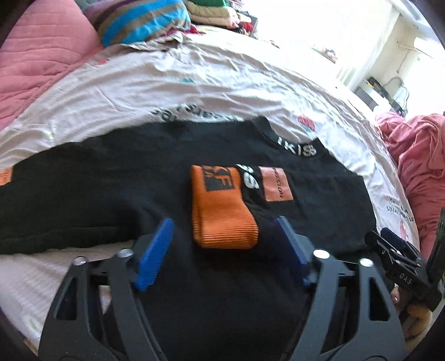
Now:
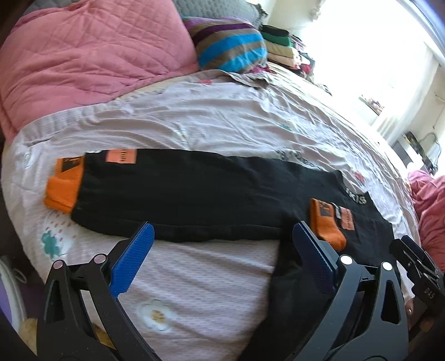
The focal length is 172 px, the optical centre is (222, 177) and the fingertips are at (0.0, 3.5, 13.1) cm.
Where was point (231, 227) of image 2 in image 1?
[58, 233]
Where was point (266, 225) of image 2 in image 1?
[97, 225]
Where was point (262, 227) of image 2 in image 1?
[92, 229]
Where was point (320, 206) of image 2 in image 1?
[207, 176]
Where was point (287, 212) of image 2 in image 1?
[129, 198]
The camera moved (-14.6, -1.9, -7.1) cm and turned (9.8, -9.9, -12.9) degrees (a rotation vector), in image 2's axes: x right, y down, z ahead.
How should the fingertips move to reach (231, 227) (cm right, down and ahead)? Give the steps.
Match in image 1: (58, 233)
Lens distortion: too large to triangulate
Depth by eye ~ 17.9 cm
Right of the camera ~ 1.0 cm
Down from the camera ~ 5.4 cm
From the fingertips = (right, down, depth) - fingertips = (1.0, 5.4, 17.9) - (0.0, 3.5, 13.1) = (1.0, 1.9, 4.8) cm
Is that point where the fingertips would close? no
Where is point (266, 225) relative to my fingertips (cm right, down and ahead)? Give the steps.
Match in image 1: (97, 225)
Lens distortion: too large to triangulate
Depth by eye ~ 19.1 cm
Right of the camera ~ 5.2 cm
Down from the camera ~ 5.6 cm
From the fingertips = (right, down, depth) - fingertips = (5.2, 5.6, 19.1) - (0.0, 3.5, 13.1) = (5.2, 2.1, 6.0) cm
Is that point where the fingertips would close? no
